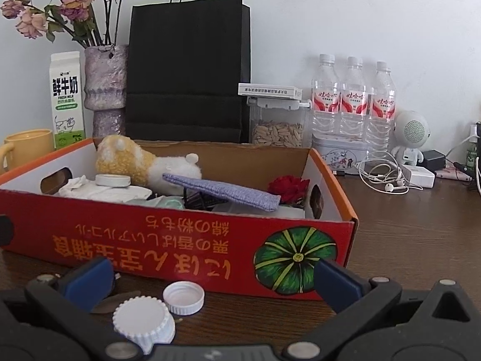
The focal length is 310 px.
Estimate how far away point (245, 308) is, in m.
0.213
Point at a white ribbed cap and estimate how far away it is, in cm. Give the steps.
Pixel: (184, 296)
Edge pixels: (163, 298), (204, 298)
Apparent span = 204 − 163 = 41 px
Real span ≈ 3.0 cm
Distance from the camera = focal length × real span / apparent span = 310 × 3.0 / 41 = 22.7 cm
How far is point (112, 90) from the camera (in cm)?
63.1
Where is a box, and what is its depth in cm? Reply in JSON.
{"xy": [249, 255], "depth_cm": 21.1}
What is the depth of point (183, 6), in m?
0.548
